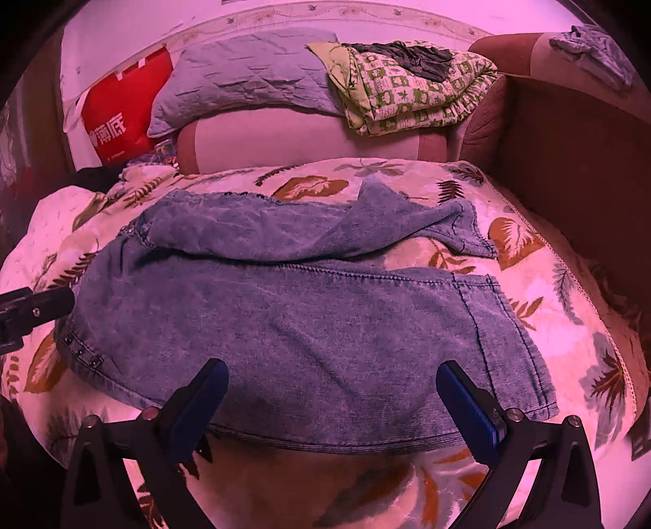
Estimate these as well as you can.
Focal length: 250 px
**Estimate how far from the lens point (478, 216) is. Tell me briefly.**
The camera is 0.365 metres from point (478, 216).

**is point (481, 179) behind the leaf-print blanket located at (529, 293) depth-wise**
yes

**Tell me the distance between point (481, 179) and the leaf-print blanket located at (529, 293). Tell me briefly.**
~0.409 metres

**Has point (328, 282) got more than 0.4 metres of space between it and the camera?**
no

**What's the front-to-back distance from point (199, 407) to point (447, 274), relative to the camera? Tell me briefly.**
Point (447, 274) is 0.166 metres farther back.

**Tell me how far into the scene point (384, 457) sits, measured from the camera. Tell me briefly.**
Somewhere near 0.136 metres.

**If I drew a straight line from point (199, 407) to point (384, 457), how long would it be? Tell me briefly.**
Just about 0.124 metres.

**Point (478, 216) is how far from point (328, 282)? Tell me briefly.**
Approximately 0.305 metres.

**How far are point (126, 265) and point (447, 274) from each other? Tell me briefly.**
0.388 metres

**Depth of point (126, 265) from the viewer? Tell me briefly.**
I'd estimate 0.245 metres.

